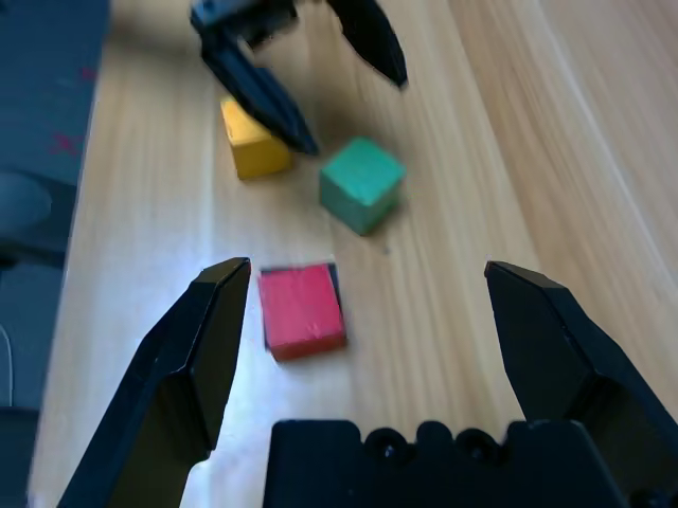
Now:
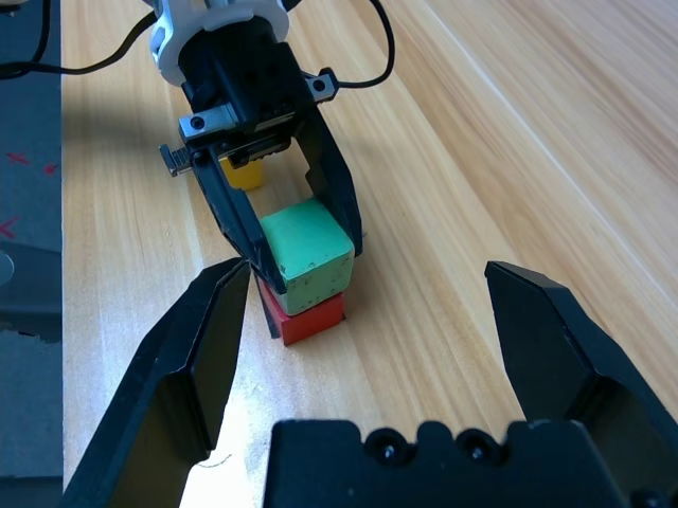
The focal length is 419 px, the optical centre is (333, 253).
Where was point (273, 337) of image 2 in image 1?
[267, 351]
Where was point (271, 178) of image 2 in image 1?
[302, 166]
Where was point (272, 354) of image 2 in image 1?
[262, 366]
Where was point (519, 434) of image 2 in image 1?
on the gripper
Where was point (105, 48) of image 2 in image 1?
out of view
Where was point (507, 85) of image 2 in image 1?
[597, 94]
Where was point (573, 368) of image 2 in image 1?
on the gripper
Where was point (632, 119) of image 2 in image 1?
out of view
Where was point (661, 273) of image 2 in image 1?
out of view
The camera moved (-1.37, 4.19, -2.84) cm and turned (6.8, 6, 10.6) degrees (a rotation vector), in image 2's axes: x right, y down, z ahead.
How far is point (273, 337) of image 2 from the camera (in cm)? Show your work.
Same point in image 1: (267, 351)
Lens distortion: small
Corrected for the turn = (267, 351) rotated by (-6.8, -6, -10.6) degrees = (243, 423)
Disparity in y = 423 - 337 = 86 px
Pixels from centre = 423 - 253 = 170 px
Depth = (focal length · move down - pixels from centre · move ahead) / disparity = (419 · 4.19 - 170 · (-2.84)) / 86 = (1755.61 - (-482.8)) / 86 = 2238.41 / 86 = 26.0 cm
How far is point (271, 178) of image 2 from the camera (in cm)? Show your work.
Same point in image 1: (302, 166)
Lens distortion: small
Corrected for the turn = (302, 166) rotated by (-6.8, -6, -10.6) degrees = (247, 227)
Disparity in y = 227 - 178 = 49 px
Pixels from centre = 227 - 253 = -26 px
Depth = (focal length · move down - pixels from centre · move ahead) / disparity = (419 · 4.19 - (-26) · (-2.84)) / 49 = (1755.61 - 73.84) / 49 = 1681.77 / 49 = 34.3 cm
